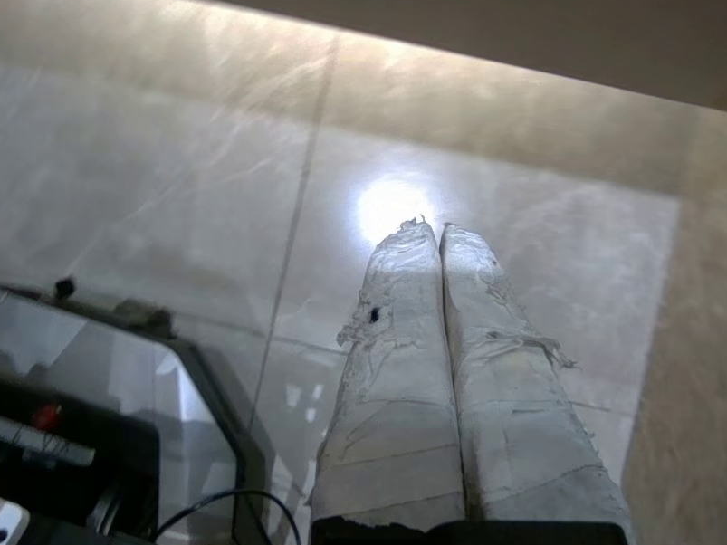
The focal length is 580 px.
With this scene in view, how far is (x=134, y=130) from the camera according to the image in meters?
0.91

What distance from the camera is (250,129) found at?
35.42 inches

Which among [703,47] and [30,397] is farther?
[30,397]

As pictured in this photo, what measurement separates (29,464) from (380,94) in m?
0.66

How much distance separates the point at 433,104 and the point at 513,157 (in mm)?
144

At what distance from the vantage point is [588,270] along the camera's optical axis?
86.5cm

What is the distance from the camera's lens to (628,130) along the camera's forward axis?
86.8cm

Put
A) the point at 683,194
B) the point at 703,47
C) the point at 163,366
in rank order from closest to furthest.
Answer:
the point at 703,47, the point at 163,366, the point at 683,194

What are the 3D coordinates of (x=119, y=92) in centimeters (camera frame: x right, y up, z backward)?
(-37.1, 27.3, -91.3)

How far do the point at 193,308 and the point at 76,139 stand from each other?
31.5cm

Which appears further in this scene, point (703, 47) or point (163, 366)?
point (163, 366)

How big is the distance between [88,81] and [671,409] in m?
0.97

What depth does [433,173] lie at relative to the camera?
882mm

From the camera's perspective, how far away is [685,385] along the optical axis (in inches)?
29.40

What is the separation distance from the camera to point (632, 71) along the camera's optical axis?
2.052 feet

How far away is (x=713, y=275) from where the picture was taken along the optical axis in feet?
2.41

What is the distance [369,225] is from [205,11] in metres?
0.41

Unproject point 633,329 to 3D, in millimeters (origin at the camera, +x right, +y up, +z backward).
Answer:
(401, -86, -858)

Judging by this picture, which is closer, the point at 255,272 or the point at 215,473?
the point at 215,473

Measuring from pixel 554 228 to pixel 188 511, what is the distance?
61.9 cm

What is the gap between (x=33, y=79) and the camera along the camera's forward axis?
0.92 metres

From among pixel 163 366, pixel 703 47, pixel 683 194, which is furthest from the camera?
pixel 683 194

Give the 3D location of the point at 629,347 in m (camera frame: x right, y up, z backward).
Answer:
(0.395, -0.112, -0.858)
